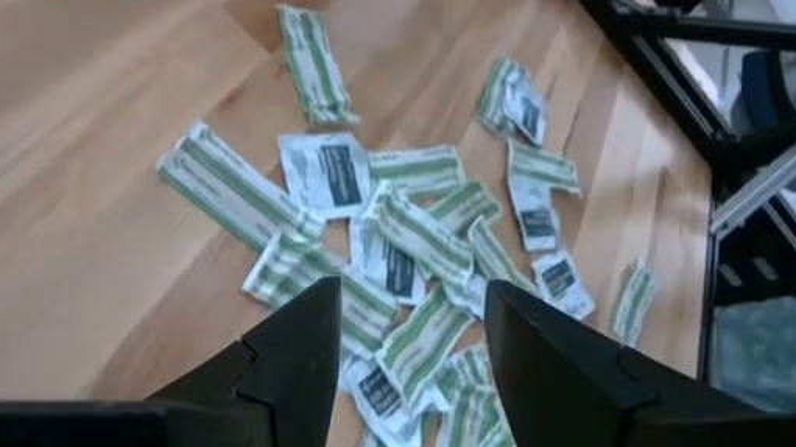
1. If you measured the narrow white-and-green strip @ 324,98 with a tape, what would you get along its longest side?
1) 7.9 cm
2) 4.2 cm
1
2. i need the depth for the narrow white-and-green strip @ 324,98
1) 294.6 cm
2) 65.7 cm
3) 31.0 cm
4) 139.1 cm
3
